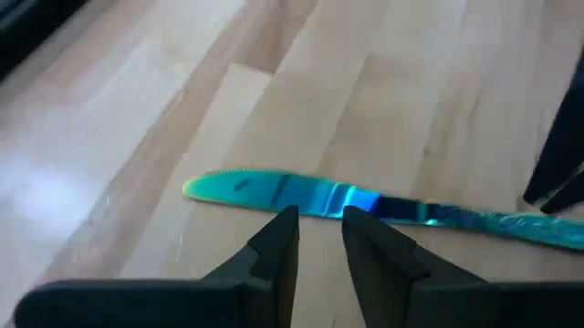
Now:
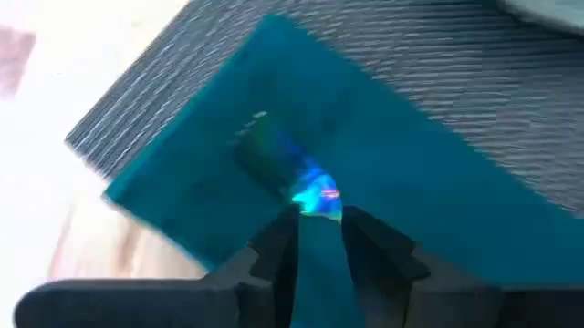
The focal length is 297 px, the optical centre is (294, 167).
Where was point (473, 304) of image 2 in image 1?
on the gripper
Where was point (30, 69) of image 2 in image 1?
out of view
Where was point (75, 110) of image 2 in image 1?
out of view
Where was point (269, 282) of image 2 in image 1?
on the gripper
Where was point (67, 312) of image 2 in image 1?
on the gripper
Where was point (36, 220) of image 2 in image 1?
out of view
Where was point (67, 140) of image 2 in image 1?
out of view
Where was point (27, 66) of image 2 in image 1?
out of view
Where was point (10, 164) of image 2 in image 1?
out of view
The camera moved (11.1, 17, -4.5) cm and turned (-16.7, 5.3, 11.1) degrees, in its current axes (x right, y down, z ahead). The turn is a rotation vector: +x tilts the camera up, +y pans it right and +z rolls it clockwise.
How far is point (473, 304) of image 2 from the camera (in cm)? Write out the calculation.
Same point in image 1: it moves with the camera, so can't triangulate
Depth by eye ≈ 4.1 cm
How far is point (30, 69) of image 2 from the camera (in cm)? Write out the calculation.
Same point in image 1: out of view, so can't triangulate
Depth by eye ≈ 16.4 cm
